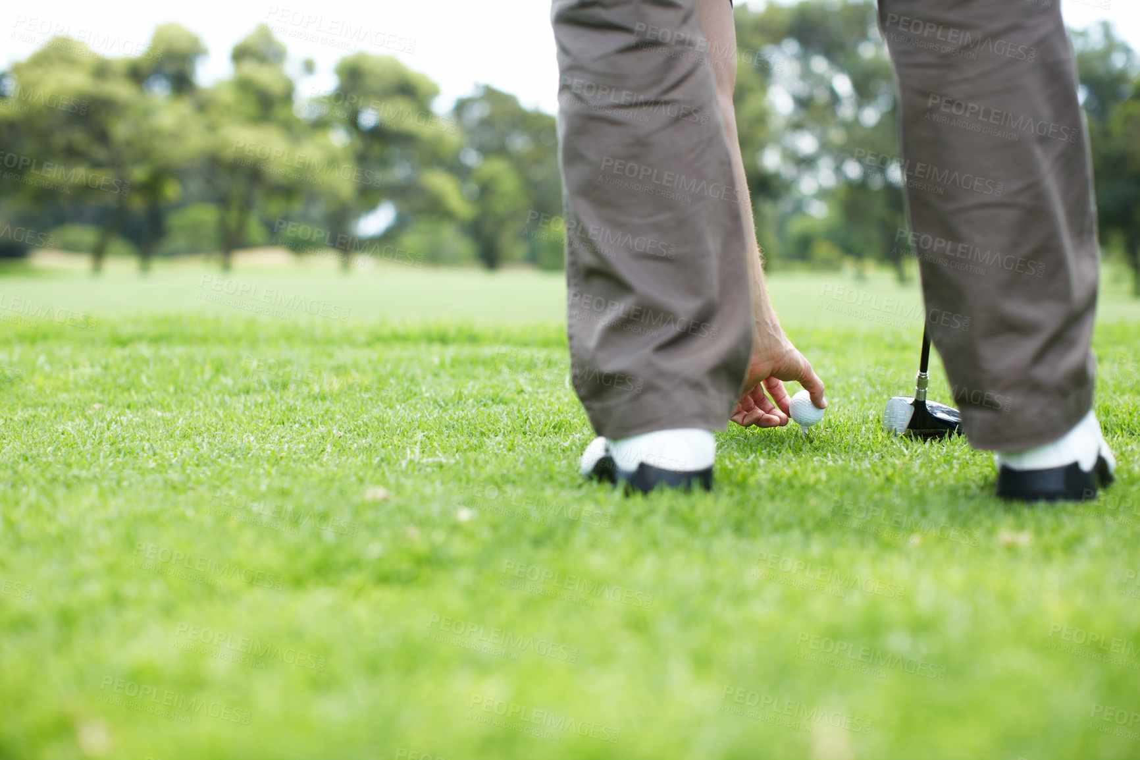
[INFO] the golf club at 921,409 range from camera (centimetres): 137.0
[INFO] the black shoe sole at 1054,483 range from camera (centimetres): 101.8
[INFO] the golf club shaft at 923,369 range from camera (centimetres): 139.5
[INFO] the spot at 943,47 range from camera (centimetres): 102.7
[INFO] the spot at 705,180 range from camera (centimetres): 105.1
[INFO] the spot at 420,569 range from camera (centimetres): 87.5
